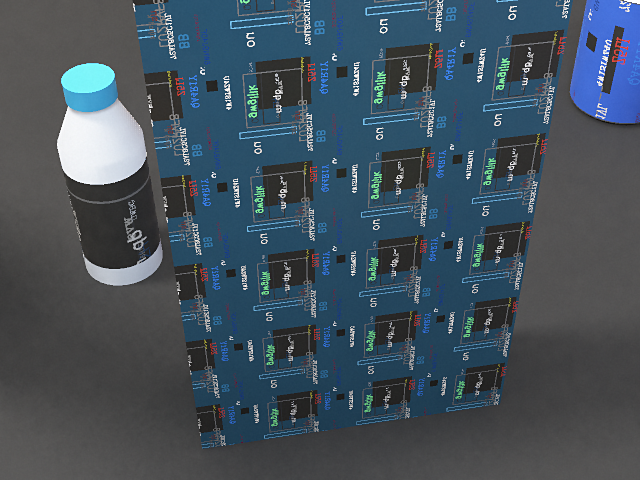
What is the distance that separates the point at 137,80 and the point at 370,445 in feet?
1.318

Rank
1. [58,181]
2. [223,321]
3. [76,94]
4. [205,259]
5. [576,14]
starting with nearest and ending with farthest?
[205,259], [223,321], [76,94], [58,181], [576,14]

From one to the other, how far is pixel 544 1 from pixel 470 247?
13.2 centimetres

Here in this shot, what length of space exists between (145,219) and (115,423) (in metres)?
0.131

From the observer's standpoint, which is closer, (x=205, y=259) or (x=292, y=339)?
(x=205, y=259)

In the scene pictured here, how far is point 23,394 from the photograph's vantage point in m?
0.585

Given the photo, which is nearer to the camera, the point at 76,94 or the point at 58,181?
the point at 76,94

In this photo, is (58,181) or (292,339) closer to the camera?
(292,339)

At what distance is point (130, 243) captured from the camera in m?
0.628

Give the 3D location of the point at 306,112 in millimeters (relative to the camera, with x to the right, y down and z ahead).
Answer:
(-6, -52, 412)

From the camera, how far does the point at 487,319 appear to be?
522 millimetres

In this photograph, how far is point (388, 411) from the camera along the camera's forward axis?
1.840 feet

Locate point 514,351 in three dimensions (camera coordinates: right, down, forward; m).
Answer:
(0.117, 0.067, 0.605)

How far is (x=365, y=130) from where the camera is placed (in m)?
0.424

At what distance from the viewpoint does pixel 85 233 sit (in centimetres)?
62.5

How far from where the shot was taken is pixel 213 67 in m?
0.390

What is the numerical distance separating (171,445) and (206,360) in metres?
0.079

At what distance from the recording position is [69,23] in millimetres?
887

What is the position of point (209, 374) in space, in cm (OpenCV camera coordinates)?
(-5.7, 6.9, 51.3)

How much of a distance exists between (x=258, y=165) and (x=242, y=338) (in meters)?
0.109

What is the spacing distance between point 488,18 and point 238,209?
134 millimetres

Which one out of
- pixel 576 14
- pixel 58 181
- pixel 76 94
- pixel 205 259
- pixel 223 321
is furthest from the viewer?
pixel 576 14

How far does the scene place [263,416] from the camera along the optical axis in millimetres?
544
